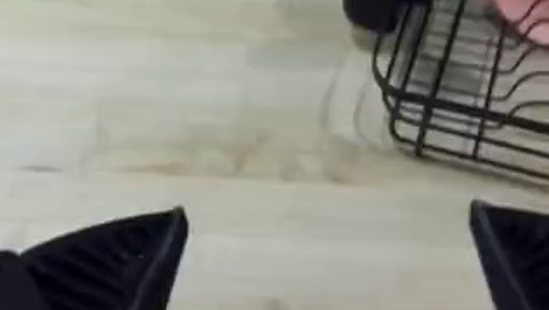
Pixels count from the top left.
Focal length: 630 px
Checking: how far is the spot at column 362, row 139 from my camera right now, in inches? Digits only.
19.3

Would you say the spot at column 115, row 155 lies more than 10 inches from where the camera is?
Yes.

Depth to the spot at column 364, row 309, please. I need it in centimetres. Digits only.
42.5

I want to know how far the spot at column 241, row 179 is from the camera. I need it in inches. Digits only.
18.9

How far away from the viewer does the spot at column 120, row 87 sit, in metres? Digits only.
0.532

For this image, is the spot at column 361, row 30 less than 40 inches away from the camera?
Yes.

